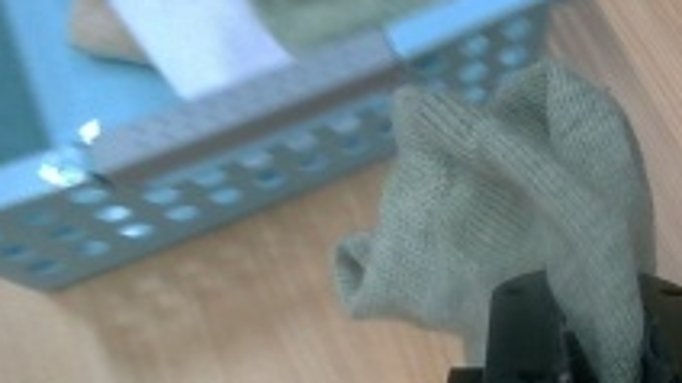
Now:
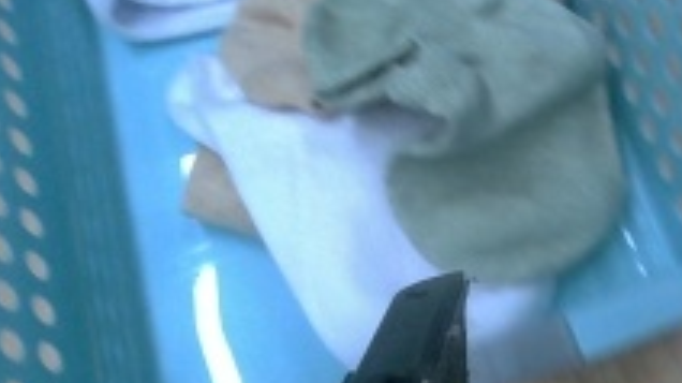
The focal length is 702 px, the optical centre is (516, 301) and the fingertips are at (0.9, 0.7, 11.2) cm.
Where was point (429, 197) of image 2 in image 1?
[286, 1]
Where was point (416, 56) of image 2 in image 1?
out of view
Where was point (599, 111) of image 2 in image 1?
out of view
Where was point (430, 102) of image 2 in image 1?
out of view
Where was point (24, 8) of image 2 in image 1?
out of view
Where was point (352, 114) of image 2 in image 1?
out of view
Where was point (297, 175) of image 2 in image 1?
out of view
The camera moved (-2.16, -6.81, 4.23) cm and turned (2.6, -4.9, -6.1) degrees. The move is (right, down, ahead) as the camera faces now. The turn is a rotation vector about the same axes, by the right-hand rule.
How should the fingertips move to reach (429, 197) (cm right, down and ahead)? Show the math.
Same point in image 1: (286, 1)
Lens distortion: small
With the camera's turn undone = (286, 1) rotated by (-2.6, 4.9, 6.1) degrees = (384, 25)
Parallax in y = 25 - 197 = -172 px
Pixels from centre = 25 - 301 = -276 px
Depth = (focal length * move down - pixels from centre * move ahead) / parallax = (702 * (-6.81) - (-276) * 4.23) / (-172) = (-4780.62 - (-1167.48)) / (-172) = -3613.14 / (-172) = 21.0 cm
Right of the camera = (x - centre x) * depth / focal length = (429 - 516) * 21.0 / 702 = -2.6 cm
Down from the camera = (y - centre y) * depth / focal length = (197 - 301) * 21.0 / 702 = -3.1 cm
From the fingertips = (right, down, depth) - fingertips = (-2.6, -3.1, 21.0) - (0.9, 0.7, 11.2) = (-3.5, -3.8, 9.8) cm
Would the fingertips close on that exact spot? no
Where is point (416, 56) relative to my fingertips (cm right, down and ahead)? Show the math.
Same point in image 1: out of view, so can't triangulate
Depth by eye ~ 18.8 cm
Right of the camera = (x - centre x) * depth / focal length = (416 - 516) * 18.8 / 702 = -2.7 cm
Down from the camera = (y - centre y) * depth / focal length = (56 - 301) * 18.8 / 702 = -6.6 cm
From the fingertips = (right, down, depth) - fingertips = (-2.7, -6.6, 18.8) - (0.9, 0.7, 11.2) = (-3.6, -7.3, 7.6) cm
Would the fingertips close on that exact spot? no
